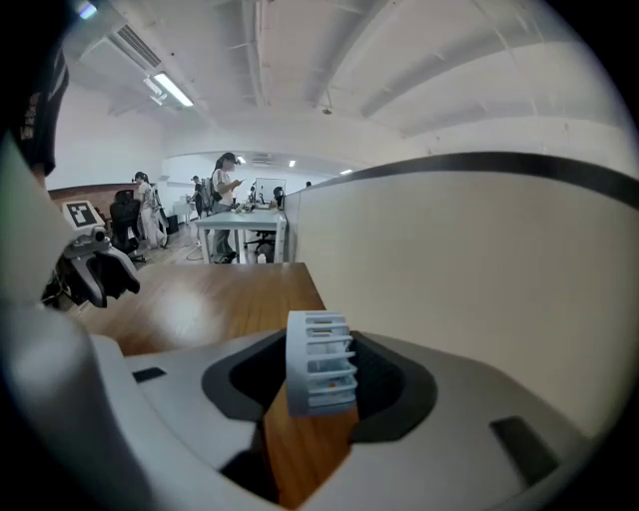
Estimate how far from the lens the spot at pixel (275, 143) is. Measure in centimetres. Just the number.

312.6

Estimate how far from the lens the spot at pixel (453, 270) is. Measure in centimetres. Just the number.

8.4

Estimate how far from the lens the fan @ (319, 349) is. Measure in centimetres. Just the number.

8.3

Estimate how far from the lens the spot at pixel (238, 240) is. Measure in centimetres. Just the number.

224.9

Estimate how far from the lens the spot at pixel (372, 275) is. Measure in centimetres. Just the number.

17.4

